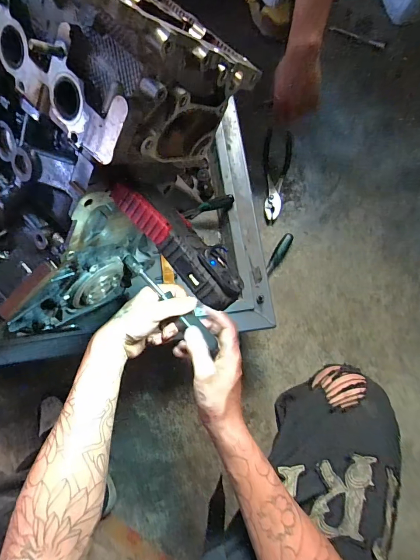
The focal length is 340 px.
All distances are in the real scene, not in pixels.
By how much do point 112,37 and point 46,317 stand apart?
0.313 meters

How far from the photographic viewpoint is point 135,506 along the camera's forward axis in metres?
0.691

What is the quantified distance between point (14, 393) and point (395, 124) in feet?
3.674

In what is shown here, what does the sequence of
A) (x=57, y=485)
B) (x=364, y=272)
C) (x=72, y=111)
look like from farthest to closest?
(x=364, y=272) > (x=57, y=485) > (x=72, y=111)

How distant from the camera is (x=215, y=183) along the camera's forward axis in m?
0.672

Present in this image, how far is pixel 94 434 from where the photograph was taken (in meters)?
0.374

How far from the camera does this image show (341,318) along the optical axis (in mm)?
757

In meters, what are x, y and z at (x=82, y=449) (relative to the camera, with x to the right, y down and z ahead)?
(-0.135, 0.180, 0.358)

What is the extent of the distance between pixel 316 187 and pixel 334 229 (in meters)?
0.120

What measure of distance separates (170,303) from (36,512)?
24.9 cm

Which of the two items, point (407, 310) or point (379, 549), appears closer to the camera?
point (379, 549)

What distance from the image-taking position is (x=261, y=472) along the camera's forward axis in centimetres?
37.1

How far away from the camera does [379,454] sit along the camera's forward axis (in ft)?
1.345

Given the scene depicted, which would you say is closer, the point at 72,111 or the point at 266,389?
the point at 72,111

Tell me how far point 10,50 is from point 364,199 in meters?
0.746

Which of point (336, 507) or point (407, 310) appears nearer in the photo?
point (336, 507)

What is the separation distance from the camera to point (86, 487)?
0.344 metres

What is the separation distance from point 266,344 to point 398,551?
18.30 inches

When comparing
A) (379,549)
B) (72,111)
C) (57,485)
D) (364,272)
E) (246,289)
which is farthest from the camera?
(364,272)

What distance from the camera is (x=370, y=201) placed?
80.7 centimetres

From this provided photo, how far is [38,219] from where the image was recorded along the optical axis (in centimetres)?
37.6

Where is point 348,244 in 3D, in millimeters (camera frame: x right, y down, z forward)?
(322, -82, 790)

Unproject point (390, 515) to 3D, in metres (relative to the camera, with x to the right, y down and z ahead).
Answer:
(0.210, 0.274, 0.394)
